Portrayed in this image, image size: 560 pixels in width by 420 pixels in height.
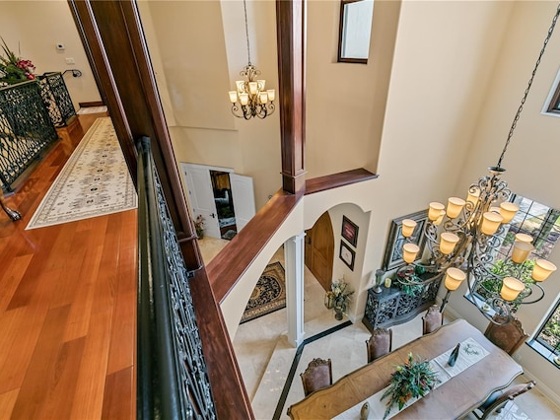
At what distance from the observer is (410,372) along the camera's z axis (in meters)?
2.95

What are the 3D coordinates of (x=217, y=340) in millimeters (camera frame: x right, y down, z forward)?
(-377, 788, 1685)

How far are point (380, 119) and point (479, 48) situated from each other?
1.55 metres

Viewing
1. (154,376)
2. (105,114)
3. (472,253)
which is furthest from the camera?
(105,114)

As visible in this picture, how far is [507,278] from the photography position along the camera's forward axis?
2.24 metres

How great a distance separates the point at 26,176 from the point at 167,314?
391 cm

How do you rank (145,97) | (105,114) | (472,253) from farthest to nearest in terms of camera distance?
1. (105,114)
2. (472,253)
3. (145,97)

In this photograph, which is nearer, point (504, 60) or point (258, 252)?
point (258, 252)

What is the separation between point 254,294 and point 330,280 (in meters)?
1.64

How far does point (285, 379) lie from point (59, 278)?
365cm

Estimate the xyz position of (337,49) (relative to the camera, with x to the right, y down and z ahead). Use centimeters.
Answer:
(84, -234, 408)

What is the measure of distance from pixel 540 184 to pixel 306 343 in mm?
4109

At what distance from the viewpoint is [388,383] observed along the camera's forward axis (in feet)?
10.5

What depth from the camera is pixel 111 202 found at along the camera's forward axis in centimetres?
281

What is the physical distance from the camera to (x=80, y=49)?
6.33 meters

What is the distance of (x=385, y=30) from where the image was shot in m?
3.17

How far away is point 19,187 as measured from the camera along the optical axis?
10.3 ft

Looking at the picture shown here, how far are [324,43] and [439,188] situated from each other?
287cm

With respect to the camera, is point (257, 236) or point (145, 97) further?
point (257, 236)

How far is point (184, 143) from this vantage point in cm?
629

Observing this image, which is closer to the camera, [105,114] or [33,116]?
[33,116]

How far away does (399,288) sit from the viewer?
4879mm

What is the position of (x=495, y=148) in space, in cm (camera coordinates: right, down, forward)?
(302, -86, 391)
